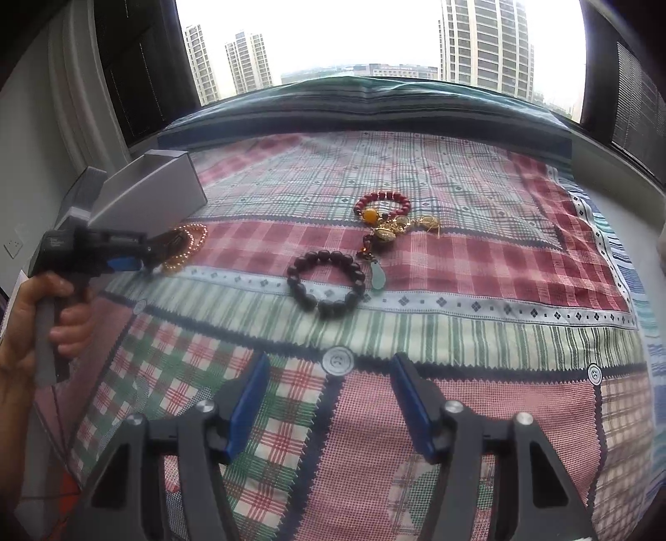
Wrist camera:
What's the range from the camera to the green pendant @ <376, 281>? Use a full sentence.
The distance from the camera to the green pendant @ <376, 281> comes out to 223 mm.
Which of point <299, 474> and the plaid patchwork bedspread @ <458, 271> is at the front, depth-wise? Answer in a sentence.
Comparing how far point <299, 474> and the plaid patchwork bedspread @ <458, 271> are from the camera, the nearer is point <299, 474>.
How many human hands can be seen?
There is one human hand in view.
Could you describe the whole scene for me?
Several pieces of beaded jewellery are laid out on a patchwork cloth of plaids and stripes beside a window, with tall buildings visible outside. On the left, a person's hand holds a black gripper near a string of pale beads, and a white box sits behind it. Two black gripper jaws with blue pads reach in from the bottom of the picture.
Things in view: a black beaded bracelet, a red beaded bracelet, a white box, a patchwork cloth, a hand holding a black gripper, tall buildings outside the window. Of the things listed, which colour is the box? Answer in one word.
White
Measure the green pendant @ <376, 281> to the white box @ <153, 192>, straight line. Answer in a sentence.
The straight-line distance between the green pendant @ <376, 281> and the white box @ <153, 192> is 338 mm.
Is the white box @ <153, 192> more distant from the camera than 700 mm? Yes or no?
No.
